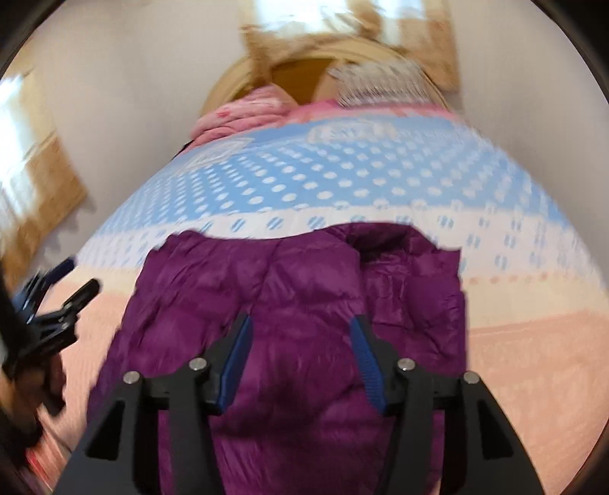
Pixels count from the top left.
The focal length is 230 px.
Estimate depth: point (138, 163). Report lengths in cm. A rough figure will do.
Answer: 156 centimeters
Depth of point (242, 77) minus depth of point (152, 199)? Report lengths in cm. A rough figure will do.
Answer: 58 centimeters
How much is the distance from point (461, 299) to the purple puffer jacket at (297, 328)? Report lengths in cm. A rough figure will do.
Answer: 15 centimeters
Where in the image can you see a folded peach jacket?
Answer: No folded peach jacket in this image
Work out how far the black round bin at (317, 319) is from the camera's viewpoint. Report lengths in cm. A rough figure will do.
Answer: Not in this picture
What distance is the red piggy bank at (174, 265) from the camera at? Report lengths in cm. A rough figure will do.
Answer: Red piggy bank not found
